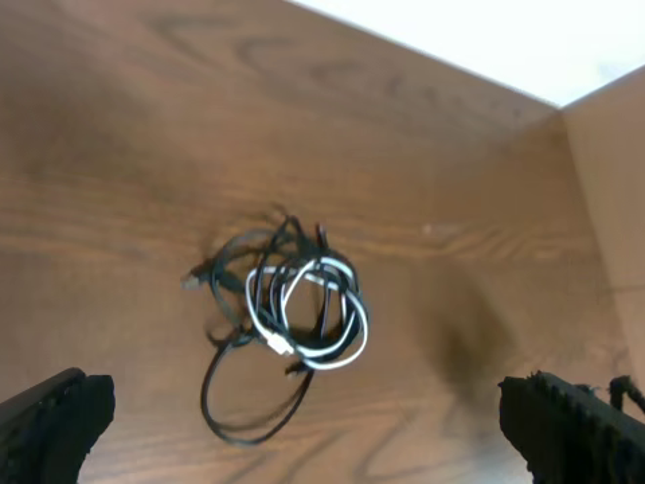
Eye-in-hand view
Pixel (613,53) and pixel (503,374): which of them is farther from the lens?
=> Pixel (613,53).
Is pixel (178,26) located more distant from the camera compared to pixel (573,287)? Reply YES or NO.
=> NO.
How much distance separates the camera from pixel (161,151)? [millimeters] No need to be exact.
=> 413 millimetres.
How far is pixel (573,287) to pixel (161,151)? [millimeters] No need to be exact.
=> 755 millimetres.
